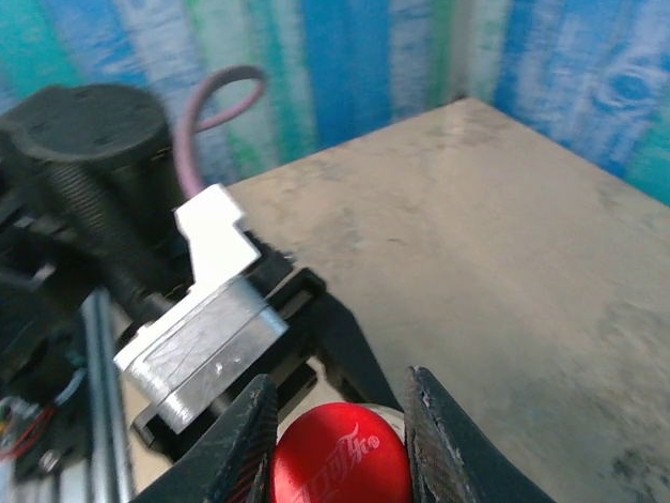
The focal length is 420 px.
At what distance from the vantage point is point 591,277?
48.7 centimetres

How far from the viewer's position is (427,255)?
1.767 feet

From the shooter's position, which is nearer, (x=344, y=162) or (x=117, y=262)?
(x=117, y=262)

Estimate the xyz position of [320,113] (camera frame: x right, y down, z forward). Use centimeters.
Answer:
(-2.7, -25.0, 76.2)

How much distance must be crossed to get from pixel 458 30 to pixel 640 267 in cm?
52.5

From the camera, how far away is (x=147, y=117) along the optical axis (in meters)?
0.170

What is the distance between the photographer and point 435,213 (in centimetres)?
59.2

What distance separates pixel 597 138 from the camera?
0.626 metres

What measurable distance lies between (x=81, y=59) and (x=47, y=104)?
0.474m

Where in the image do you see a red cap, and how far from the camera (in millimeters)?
(337, 467), 75 millimeters

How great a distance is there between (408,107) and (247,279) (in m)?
0.795

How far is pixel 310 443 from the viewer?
63 mm

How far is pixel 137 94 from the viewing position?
0.178 m

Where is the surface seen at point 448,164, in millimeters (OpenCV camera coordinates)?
(181, -139, 668)

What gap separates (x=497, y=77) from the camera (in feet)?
2.501

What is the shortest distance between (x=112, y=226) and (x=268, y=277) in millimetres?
80

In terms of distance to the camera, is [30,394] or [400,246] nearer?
[30,394]

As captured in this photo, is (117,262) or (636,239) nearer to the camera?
(117,262)
